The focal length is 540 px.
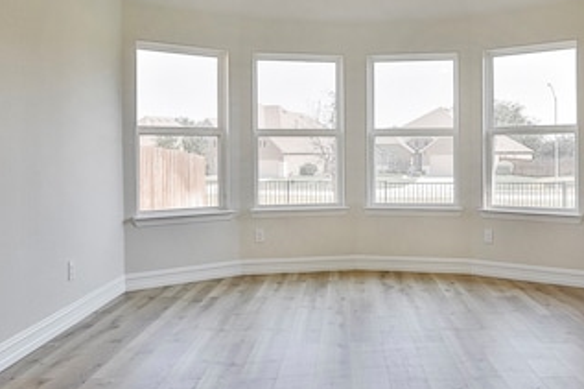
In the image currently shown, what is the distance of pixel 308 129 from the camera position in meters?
5.25

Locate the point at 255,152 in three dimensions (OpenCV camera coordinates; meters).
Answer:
(-0.32, -0.41, 5.19)

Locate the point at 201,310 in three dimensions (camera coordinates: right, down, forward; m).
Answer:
(-0.64, 0.84, 4.15)

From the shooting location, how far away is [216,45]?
195 inches

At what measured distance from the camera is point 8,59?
3189 millimetres

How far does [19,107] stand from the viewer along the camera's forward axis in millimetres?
3300

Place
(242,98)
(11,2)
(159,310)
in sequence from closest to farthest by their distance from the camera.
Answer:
(11,2), (159,310), (242,98)

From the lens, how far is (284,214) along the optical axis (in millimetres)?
5250

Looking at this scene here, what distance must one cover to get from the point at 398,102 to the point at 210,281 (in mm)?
2424

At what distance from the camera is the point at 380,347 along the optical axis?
3.25 m

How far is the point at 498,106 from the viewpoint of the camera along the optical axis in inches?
189

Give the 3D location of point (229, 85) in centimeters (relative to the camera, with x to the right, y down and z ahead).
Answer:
(-56, -102, 504)

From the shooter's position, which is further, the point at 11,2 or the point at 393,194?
the point at 393,194

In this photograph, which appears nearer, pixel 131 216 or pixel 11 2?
pixel 11 2

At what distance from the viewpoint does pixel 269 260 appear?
17.2 feet

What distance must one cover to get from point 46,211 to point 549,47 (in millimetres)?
4101

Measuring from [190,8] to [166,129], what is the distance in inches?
43.1

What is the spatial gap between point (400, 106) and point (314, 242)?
1574 millimetres

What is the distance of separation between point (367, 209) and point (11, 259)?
3.05 metres

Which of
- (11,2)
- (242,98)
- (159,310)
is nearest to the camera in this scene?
(11,2)

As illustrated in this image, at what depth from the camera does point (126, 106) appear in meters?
4.64

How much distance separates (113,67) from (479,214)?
11.2ft

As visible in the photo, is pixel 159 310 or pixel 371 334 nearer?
pixel 371 334
